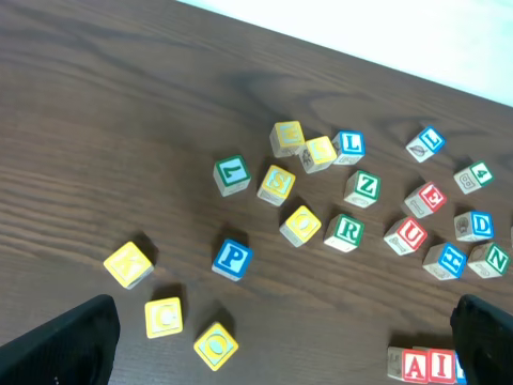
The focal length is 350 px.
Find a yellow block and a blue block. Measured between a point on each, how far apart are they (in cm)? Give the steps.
Yellow block: pixel (162, 310), depth ≈ 30.6 cm
Blue block: pixel (233, 258), depth ≈ 33.7 cm
Difference across the image ≈ 7.1 cm
Depth difference = 33.7 - 30.6 = 3.1 cm
Total distance = √(difference across the image² + depth difference²) = √(7.1² + 3.1²) = 7.7 cm
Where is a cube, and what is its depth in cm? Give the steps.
Location: (217, 345)
Edge pixels: (203, 333), (228, 358)
Apparent size = √((228 - 203)² + (358 - 333)²) = 35 px
Real size ≈ 3.1 cm
Depth = focal length × real size / apparent size = 350 × 3.1 / 35 = 31.0 cm
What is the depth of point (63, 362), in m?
0.076
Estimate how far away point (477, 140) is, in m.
0.509
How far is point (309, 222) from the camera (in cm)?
36.8
